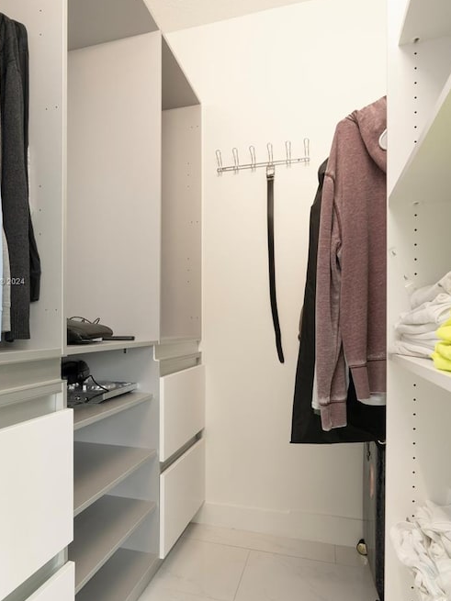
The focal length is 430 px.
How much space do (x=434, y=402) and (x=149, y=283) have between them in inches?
42.5

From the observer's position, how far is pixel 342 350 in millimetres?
1201

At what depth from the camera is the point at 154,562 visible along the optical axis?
160 cm

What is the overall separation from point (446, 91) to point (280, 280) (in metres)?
1.56

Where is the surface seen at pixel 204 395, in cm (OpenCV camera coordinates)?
(-11, 47, 220)

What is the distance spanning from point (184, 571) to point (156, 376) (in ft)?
2.57

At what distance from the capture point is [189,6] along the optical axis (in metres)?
2.08

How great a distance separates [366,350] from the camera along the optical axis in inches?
46.1

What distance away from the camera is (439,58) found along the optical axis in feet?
3.13

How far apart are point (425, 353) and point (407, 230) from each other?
0.32m

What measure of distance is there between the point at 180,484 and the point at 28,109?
1504 millimetres

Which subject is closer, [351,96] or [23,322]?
[23,322]

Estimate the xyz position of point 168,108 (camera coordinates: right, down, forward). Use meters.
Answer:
(-0.30, -1.02, 2.24)

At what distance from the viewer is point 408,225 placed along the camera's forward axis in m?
0.98

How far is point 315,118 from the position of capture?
81.2 inches

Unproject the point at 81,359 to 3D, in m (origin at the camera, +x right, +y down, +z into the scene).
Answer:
(-0.59, 0.24, 1.75)

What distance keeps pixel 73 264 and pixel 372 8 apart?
181 centimetres

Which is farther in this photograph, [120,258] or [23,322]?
[120,258]

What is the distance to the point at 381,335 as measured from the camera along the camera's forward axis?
1.20m

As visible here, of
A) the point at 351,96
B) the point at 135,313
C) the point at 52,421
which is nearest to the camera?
the point at 52,421

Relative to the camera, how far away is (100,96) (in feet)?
5.79

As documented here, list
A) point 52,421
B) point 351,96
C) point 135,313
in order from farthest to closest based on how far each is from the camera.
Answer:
point 351,96 > point 135,313 > point 52,421

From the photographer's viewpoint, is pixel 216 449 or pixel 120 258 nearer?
pixel 120 258
